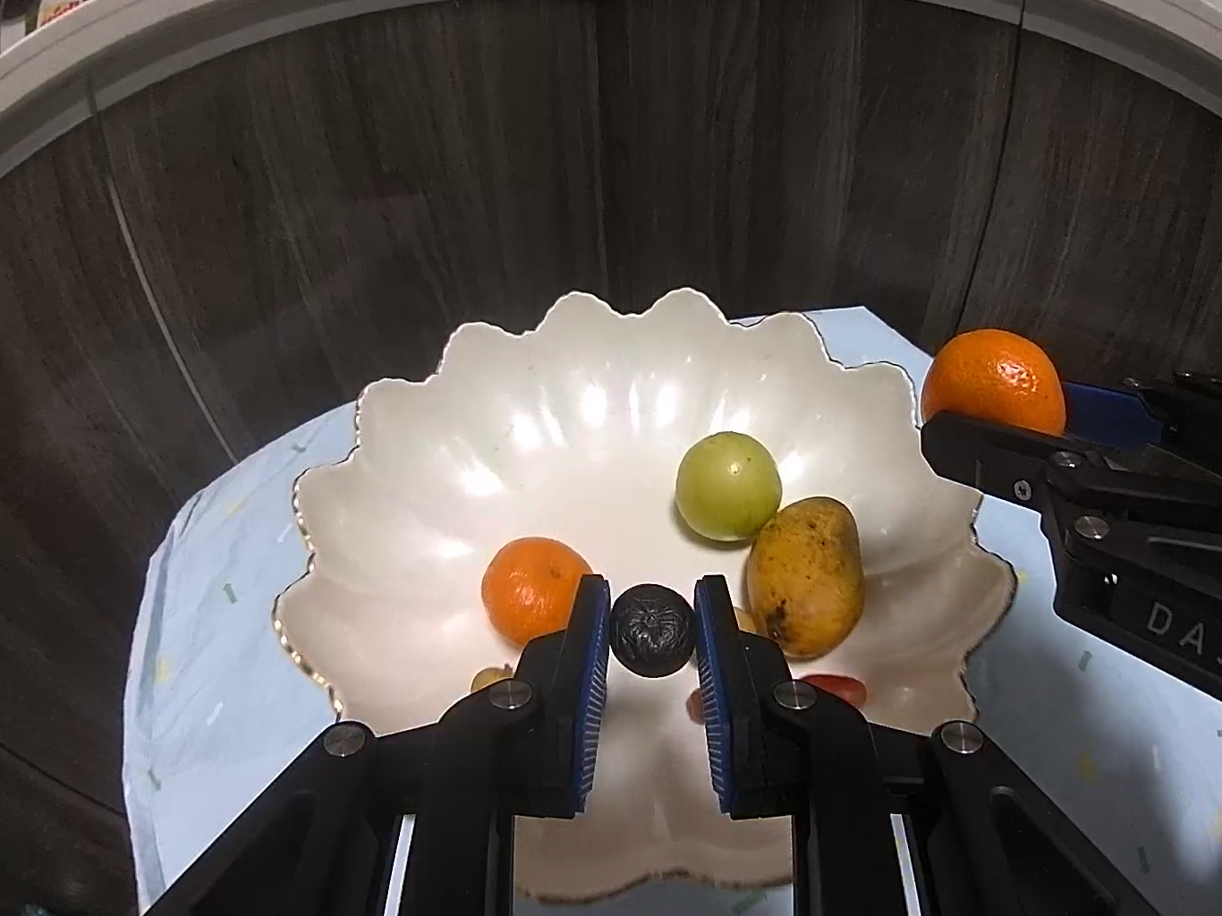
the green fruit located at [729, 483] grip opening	1.8 inches.
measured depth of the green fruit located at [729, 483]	9.0 inches.
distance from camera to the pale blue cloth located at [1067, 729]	6.7 inches.
